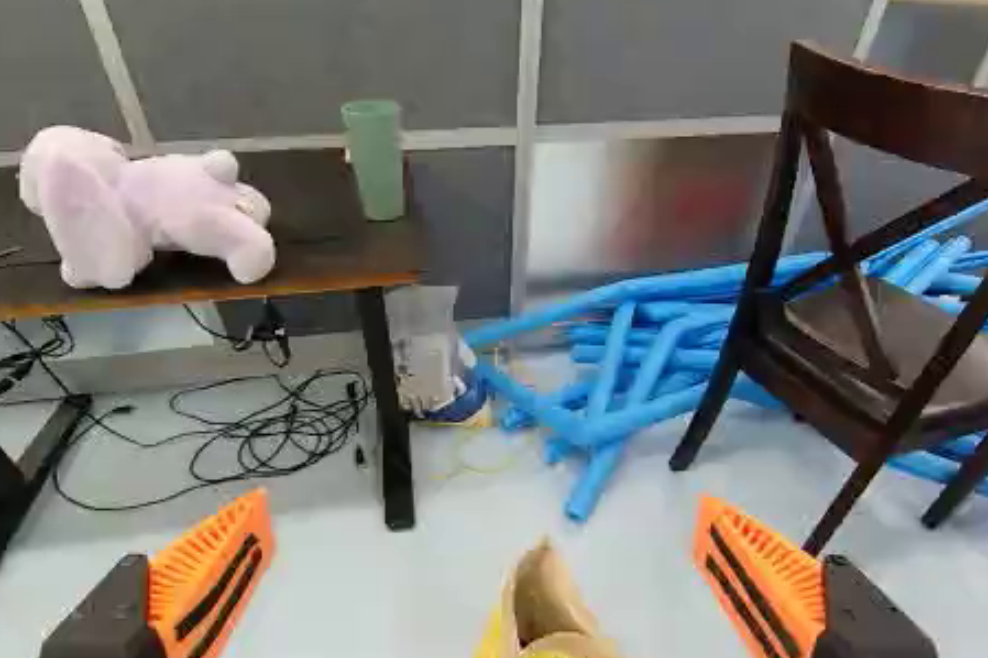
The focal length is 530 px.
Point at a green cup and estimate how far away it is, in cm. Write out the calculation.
Pixel: (377, 159)
Edges: (348, 162), (403, 159)
Apparent span = sqrt((403 - 348)**2 + (162 - 159)**2) = 55 px
True span ~ 8.7 cm
Depth = focal length * true span / apparent span = 530 * 8.7 / 55 = 83.8 cm
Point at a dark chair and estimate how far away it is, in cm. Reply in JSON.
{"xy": [872, 322], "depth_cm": 76.1}
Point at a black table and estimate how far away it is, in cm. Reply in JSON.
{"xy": [322, 240], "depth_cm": 83.2}
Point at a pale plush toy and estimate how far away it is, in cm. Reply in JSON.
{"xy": [137, 205], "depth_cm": 66.9}
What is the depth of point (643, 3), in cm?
111.6
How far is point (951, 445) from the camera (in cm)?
122.7
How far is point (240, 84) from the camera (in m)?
1.127
